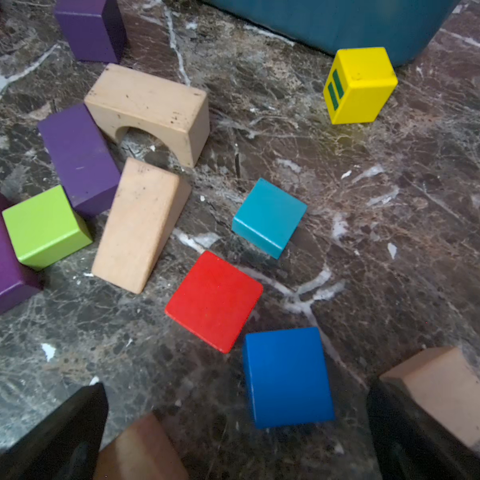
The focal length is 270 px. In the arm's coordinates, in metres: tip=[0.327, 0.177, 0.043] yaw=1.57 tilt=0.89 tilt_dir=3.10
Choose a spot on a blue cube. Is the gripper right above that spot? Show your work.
Blue cube: pixel (286, 374)
Where the gripper would land: (230, 395)
Offset right in the image ≈ 0.019 m
Offset up in the image ≈ 0.008 m
Image right, in the arm's axes = (cos(yaw), sin(yaw)) = (cos(1.57), sin(1.57)) = (0.001, 1.000)
Image up, in the arm's axes = (-sin(yaw), cos(yaw)) = (-1.000, 0.001)
Move = offset right * image right + offset up * image up = 0.019 * (0.001, 1.000) + 0.008 * (-1.000, 0.001) = (-0.008, 0.019) m
Goal = tip + move = (0.327, 0.177) + (-0.008, 0.019) = (0.319, 0.196) m
Distance to move = sqrt((-0.008)^2 + 0.019^2) = 0.021 m
Lined up (within 0.02 m)? 0.021 >= 0.02, so no
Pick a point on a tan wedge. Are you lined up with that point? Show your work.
Tan wedge: pixel (446, 395)
Where the gripper would land: (230, 395)
Offset right in the image ≈ 0.085 m
Offset up in the image ≈ 0.002 m
Image right, in the arm's axes = (cos(yaw), sin(yaw)) = (cos(1.57), sin(1.57)) = (0.001, 1.000)
Image up, in the arm's axes = (-sin(yaw), cos(yaw)) = (-1.000, 0.001)
Move = offset right * image right + offset up * image up = 0.085 * (0.001, 1.000) + 0.002 * (-1.000, 0.001) = (-0.002, 0.085) m
Goal = tip + move = (0.327, 0.177) + (-0.002, 0.085) = (0.325, 0.262) m
Distance to move = sqrt((-0.002)^2 + 0.085^2) = 0.085 m
Lined up (within 0.02 m)? 0.085 >= 0.02, so no
